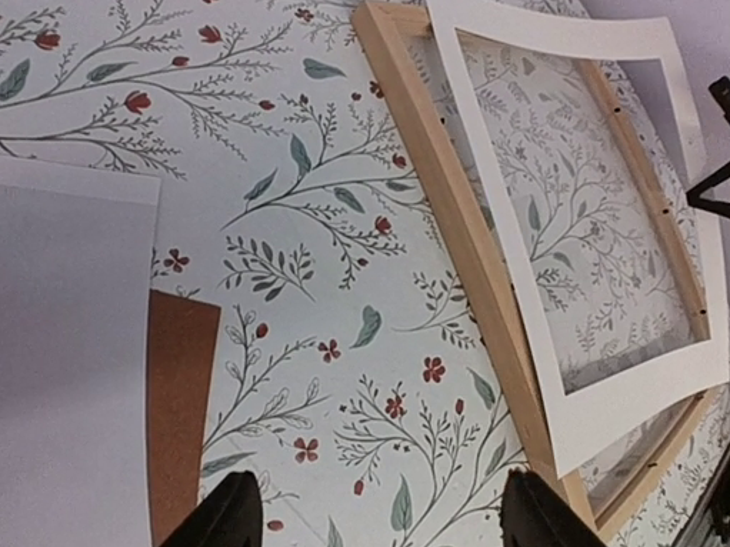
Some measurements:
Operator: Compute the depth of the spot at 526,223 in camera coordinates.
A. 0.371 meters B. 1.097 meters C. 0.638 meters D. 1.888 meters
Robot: A.
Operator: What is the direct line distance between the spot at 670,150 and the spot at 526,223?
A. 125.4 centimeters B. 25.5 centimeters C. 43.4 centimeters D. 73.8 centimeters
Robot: C.
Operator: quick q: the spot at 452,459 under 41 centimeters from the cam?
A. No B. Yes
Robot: B.
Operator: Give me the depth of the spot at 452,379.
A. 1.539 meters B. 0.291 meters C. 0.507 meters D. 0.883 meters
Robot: B.
